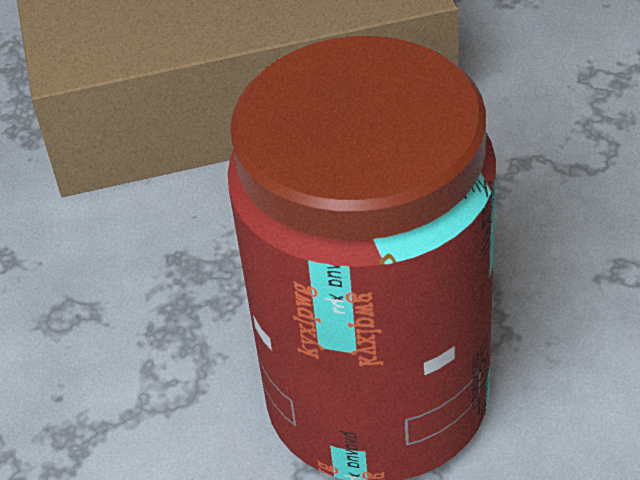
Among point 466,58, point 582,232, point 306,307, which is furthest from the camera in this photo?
point 466,58

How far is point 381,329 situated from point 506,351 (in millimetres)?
109

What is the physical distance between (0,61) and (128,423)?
21.2 cm

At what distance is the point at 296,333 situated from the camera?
392 mm

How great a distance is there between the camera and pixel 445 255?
1.207 feet

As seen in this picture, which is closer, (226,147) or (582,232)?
(582,232)

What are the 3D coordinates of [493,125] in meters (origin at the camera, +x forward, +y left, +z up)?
(0.555, -0.070, 0.047)

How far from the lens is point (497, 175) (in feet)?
1.758

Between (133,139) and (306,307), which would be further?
(133,139)

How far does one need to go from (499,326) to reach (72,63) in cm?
18.8

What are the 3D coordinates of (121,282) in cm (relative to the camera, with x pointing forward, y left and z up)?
(51.2, 7.4, -1.6)

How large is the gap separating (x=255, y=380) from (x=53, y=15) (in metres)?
0.171

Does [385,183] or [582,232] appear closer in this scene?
[385,183]

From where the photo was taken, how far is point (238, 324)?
495 millimetres

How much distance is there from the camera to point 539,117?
55.6 cm

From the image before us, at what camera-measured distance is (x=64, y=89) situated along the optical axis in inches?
19.97

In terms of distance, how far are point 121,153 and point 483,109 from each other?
0.672 ft

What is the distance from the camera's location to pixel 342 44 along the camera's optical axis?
0.391 metres

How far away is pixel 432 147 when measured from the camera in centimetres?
36.0

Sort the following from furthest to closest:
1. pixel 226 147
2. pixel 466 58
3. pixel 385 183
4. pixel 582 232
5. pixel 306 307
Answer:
pixel 466 58 → pixel 226 147 → pixel 582 232 → pixel 306 307 → pixel 385 183

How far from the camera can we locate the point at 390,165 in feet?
1.170

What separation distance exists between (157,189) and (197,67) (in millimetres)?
57

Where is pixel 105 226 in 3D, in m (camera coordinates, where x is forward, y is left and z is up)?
(0.533, 0.084, 0.005)
